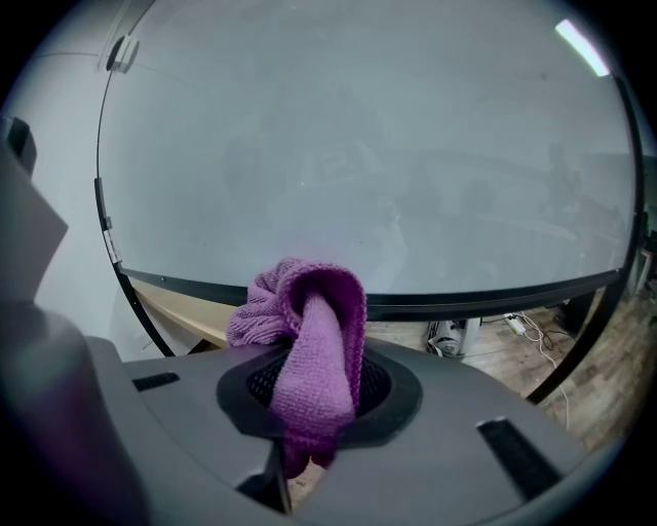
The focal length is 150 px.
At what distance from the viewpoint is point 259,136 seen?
0.198 meters

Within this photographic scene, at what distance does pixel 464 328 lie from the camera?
23.42 inches

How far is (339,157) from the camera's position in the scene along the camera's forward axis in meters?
0.184

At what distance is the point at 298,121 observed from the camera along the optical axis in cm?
18.1

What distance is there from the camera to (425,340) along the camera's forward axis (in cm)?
80.8

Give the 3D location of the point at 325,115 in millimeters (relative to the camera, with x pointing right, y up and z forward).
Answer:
(-1, 203, 171)

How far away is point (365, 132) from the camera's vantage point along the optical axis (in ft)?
0.550

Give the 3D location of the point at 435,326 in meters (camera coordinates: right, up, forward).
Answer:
(0.619, -0.380, 0.735)

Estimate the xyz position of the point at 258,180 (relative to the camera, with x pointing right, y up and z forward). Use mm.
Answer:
(-108, 125, 216)

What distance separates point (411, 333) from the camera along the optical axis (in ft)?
2.924

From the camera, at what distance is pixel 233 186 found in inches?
9.01

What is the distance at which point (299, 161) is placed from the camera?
196 mm
